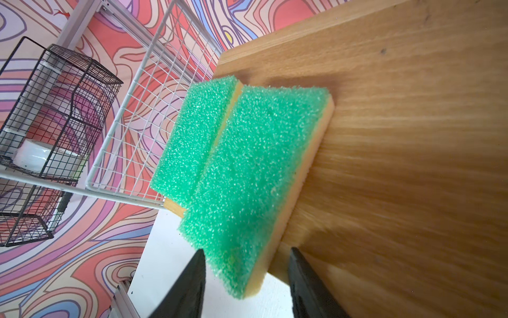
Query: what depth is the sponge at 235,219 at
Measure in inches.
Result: 3.9in
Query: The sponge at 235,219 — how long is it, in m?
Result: 0.108m
